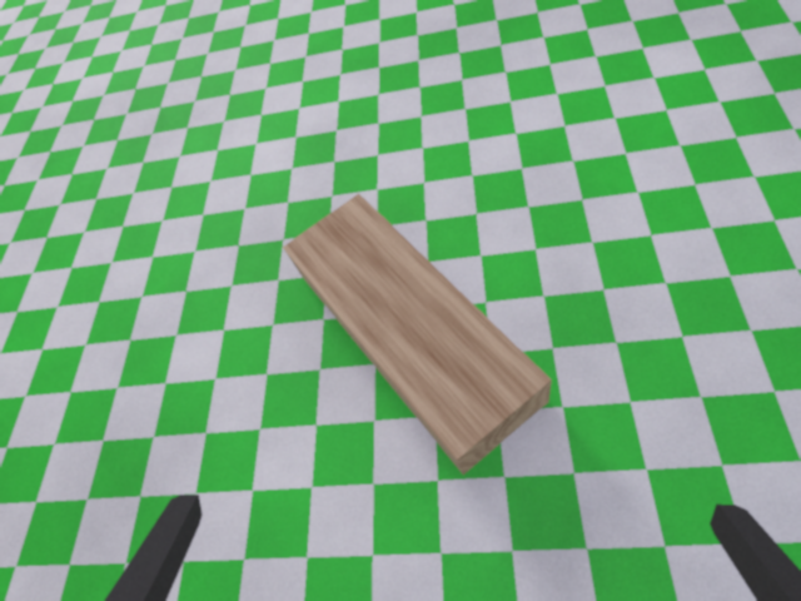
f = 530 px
Question: If I wanted my jaws lined up with the block, how far would I slide sideways in centimetres? Answer in JSON. Positive means left.
Answer: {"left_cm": 0.4}

Question: How far is the point at column 367, row 580 displaced sideways from the gripper fingers in centimetres? Answer in JSON. Count left as positive.
Answer: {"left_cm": 1.9}

Question: How far left/right must the TCP travel to sit in line with the point at column 683, row 511 in centimetres? Answer in JSON. Count left as positive.
Answer: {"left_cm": -6.8}

Question: Forward distance along the gripper's axis, fingertips to the point at column 683, row 511 in centimetres? Answer in JSON.
Answer: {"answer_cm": 4.3}

Question: What is the projected distance from the fingertips to the block along the approach direction in centimetres? Answer in JSON.
Answer: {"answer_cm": 8.1}

Question: What's the gripper-frame vertical offset between the gripper's line and the point at column 683, row 511 in centimetres? Answer in JSON. Use signs: + is down.
Answer: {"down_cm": 4.2}

Question: How much more forward travel do the fingers need to be level with the point at column 367, row 580 in centimetres? Answer in JSON.
Answer: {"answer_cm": 3.9}

Question: From this vantage point, how far off is the point at column 451, row 262 in centimetres? Answer in JSON.
Answer: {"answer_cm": 20.1}

